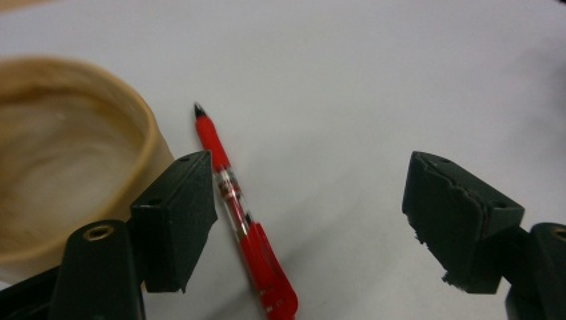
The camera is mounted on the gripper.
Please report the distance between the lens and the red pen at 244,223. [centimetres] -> 15.4 cm
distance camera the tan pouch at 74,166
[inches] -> 6.0 in
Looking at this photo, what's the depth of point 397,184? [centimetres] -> 18.2 cm
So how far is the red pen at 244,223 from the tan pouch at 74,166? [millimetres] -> 95 mm
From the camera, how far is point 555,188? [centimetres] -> 19.2 cm
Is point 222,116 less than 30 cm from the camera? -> yep
